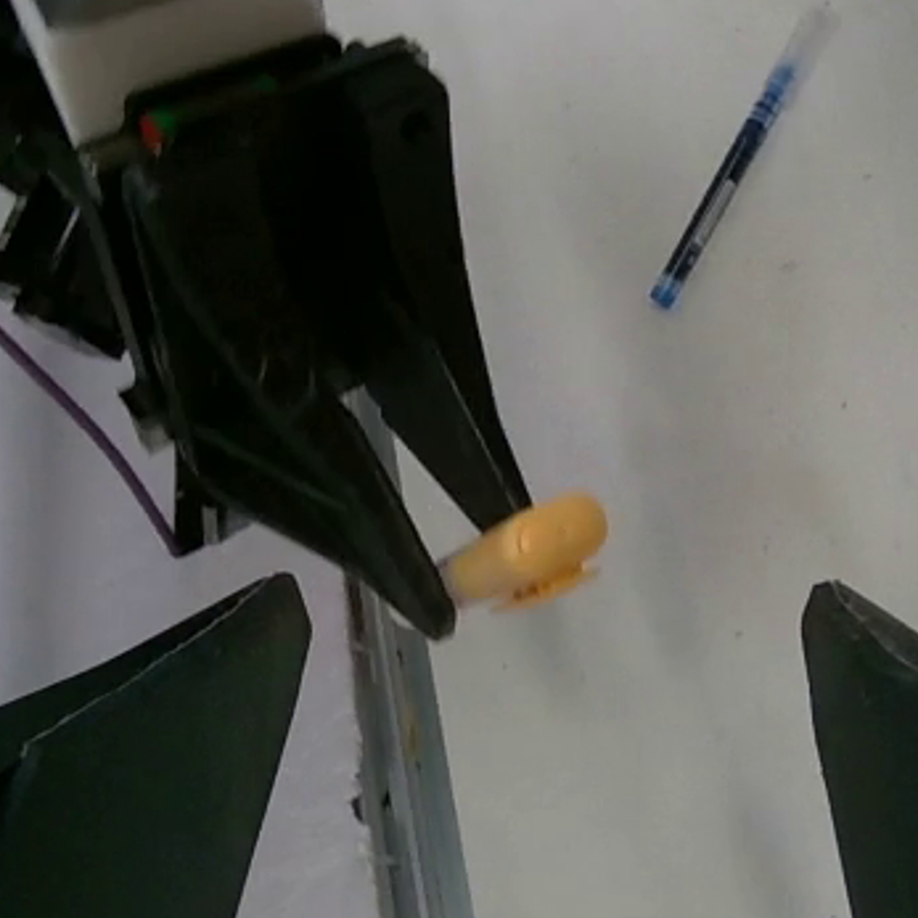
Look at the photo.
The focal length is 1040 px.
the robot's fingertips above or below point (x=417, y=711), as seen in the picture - Above.
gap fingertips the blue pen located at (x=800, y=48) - 361 mm.
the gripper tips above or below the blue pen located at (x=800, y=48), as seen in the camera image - Below.
